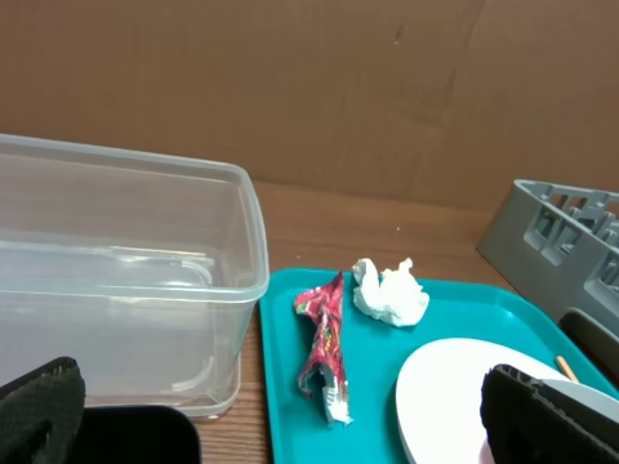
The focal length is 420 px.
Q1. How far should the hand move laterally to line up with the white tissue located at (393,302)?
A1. 9.9 centimetres to the right

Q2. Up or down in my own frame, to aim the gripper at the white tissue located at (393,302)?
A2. down

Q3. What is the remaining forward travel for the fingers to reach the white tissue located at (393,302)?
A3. 24.1 centimetres

